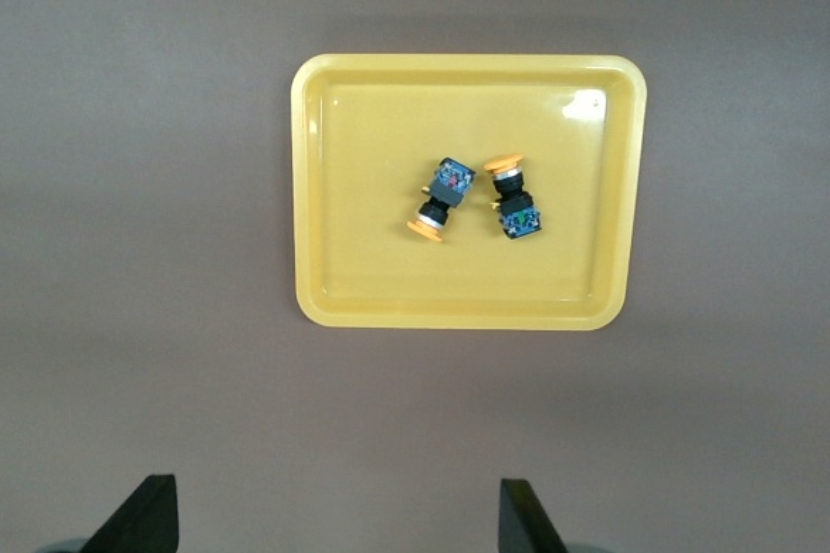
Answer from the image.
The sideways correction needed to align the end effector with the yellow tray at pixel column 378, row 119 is 1.3 cm to the right.
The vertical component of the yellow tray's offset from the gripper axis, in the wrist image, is 18.6 cm up.
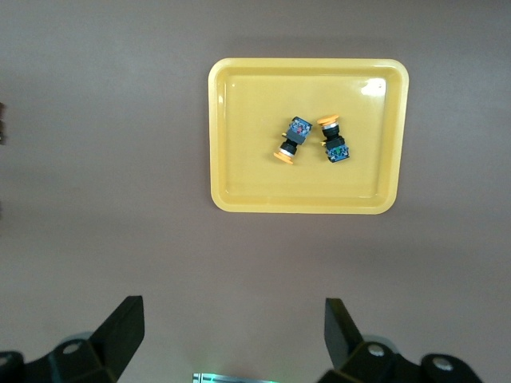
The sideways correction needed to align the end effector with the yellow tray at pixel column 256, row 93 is 1.3 cm to the right.
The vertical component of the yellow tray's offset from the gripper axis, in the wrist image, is 18.9 cm up.
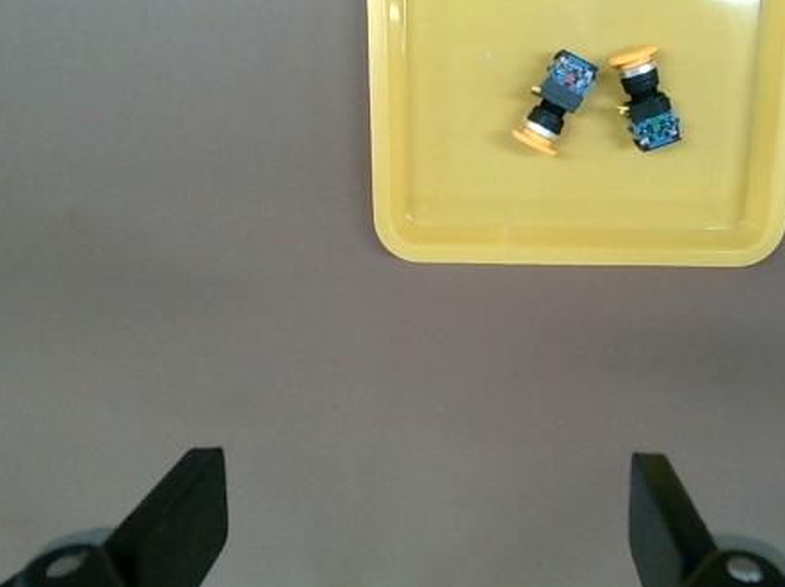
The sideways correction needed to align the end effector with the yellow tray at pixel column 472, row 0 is 0.9 cm to the right.
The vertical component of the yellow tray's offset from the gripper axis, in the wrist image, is 18.7 cm up.
